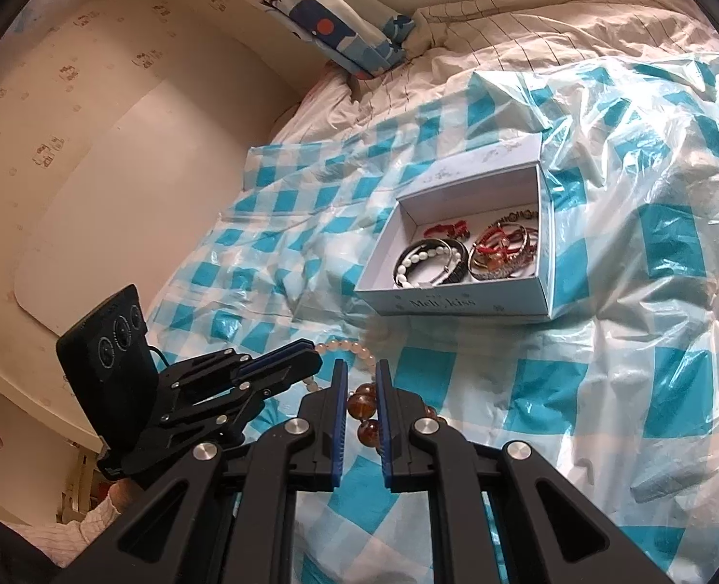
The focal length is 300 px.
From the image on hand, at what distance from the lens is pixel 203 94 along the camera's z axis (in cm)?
85.2

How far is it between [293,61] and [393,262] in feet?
3.94

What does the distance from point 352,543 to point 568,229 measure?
321mm

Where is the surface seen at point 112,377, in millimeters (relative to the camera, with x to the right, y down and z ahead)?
(-141, 48, 120)

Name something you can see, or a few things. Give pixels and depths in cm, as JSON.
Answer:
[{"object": "amber beads", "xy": [363, 406], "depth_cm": 11.1}, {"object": "box", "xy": [457, 305], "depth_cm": 23.5}]

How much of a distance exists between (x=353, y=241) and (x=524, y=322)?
270 millimetres

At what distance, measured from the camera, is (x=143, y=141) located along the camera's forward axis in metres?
0.73

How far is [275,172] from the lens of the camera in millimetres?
699

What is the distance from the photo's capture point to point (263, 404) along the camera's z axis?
160mm

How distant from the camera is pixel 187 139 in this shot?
0.84 metres

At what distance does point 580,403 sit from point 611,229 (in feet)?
0.43

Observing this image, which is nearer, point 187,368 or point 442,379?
point 187,368

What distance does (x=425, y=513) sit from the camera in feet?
0.53

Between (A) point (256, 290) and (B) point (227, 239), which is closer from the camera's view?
(A) point (256, 290)

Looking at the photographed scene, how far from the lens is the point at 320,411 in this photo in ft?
0.29

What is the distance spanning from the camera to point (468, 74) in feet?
1.43

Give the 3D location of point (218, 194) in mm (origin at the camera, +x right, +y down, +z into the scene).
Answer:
(-502, -349, 934)

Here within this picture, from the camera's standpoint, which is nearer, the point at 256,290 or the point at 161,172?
the point at 256,290
